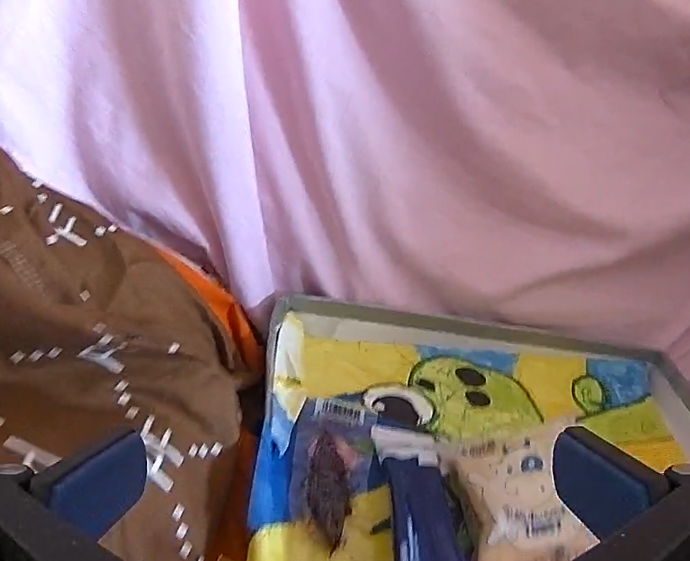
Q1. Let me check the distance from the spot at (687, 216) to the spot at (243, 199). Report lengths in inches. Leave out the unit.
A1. 14.7

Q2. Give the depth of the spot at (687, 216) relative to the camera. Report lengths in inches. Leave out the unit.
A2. 19.4

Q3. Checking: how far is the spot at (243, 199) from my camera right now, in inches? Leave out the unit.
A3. 17.1

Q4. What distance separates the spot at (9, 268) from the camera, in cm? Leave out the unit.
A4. 24.7

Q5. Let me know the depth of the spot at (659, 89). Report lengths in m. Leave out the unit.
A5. 0.500

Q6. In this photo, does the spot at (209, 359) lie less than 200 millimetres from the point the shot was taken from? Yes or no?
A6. No

